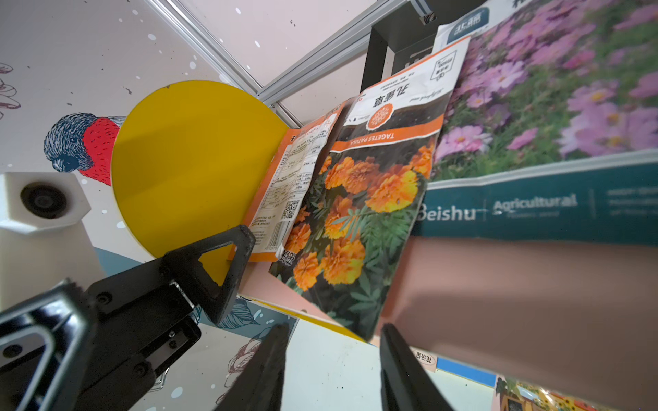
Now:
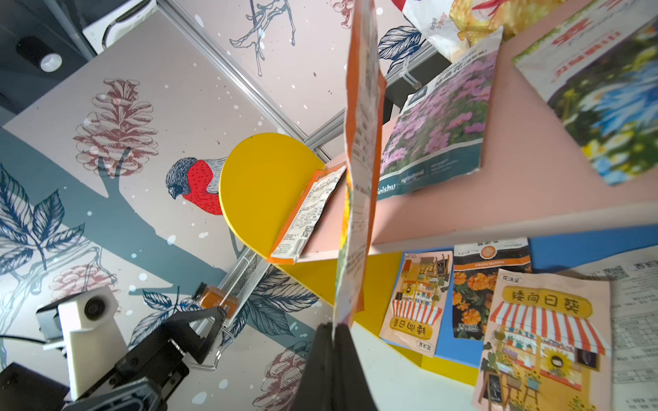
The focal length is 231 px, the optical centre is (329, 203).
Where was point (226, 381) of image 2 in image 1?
[180, 389]
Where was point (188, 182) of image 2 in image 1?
[86, 151]
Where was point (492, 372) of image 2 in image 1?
[511, 396]
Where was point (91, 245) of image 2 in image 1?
out of view
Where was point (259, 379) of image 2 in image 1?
[222, 376]
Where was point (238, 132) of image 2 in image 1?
[159, 77]
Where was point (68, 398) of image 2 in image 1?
out of view
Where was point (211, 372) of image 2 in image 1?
[160, 388]
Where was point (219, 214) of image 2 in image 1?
hidden
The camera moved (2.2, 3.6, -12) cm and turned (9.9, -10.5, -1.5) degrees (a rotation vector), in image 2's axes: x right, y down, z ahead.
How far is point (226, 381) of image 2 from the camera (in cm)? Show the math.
Same point in image 1: (180, 389)
Lens distortion: small, but non-square pixels can throw off triangulation
Depth by eye ~ 66.7 cm
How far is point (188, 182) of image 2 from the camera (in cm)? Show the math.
Same point in image 1: (86, 151)
Lens distortion: small
With the camera's turn undone = (86, 151) rotated by (-9.9, 10.5, 1.5) degrees = (166, 192)
Parallax in x = 166 - 188 = -22 px
Pixels from centre = 166 - 329 = -163 px
Depth = (focal length * move right - pixels from centre * move ahead) / parallax = (231 * 2.2 - (-163) * (-12)) / (-22) = (508.2 - 1956) / (-22) = -1447.8 / (-22) = 65.8 cm
